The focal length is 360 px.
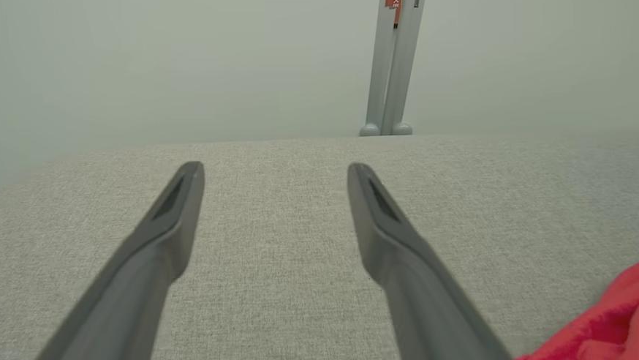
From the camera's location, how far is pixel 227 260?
0.257 metres

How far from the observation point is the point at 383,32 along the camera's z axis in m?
0.651

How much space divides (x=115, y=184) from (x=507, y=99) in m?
0.738

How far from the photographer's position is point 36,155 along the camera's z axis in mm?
681

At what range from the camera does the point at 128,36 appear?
1.899ft

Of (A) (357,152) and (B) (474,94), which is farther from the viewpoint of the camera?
(B) (474,94)

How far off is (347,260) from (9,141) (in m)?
0.789

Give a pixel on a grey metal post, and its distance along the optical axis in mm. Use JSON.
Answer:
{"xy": [408, 14], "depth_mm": 640}

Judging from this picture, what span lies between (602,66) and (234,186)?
787 millimetres

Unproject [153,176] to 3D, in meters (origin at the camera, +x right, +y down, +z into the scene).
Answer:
(-0.168, -0.003, 0.346)

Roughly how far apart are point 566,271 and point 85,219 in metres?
0.372

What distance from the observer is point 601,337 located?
19.5 cm

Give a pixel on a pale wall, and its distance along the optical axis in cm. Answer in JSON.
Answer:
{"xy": [126, 14], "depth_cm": 55.9}

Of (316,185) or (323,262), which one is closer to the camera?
(323,262)

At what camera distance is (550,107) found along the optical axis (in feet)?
2.587

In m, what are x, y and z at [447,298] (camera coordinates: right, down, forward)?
(0.023, 0.022, 0.071)

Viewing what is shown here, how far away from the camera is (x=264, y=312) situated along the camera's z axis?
226mm

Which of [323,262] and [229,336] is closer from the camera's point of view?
[229,336]

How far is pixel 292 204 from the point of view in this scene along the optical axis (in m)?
0.312
